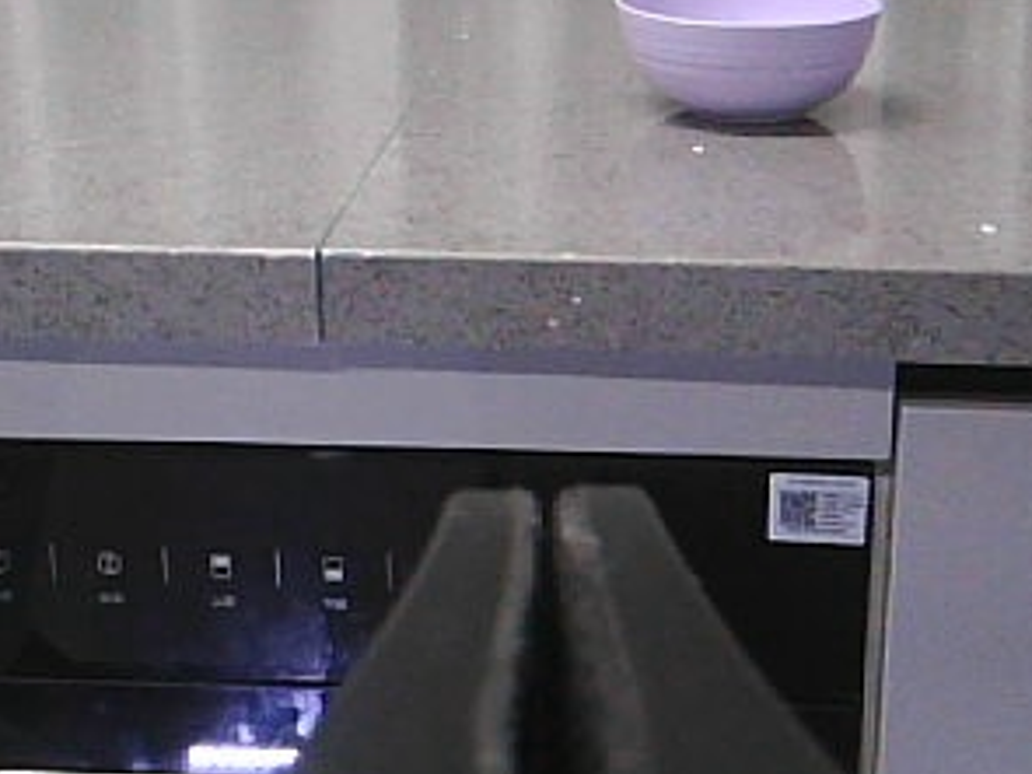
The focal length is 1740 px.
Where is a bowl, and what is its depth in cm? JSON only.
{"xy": [743, 47], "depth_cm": 82.4}
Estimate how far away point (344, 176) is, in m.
0.778
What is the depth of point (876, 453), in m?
0.702
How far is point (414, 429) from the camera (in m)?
0.709
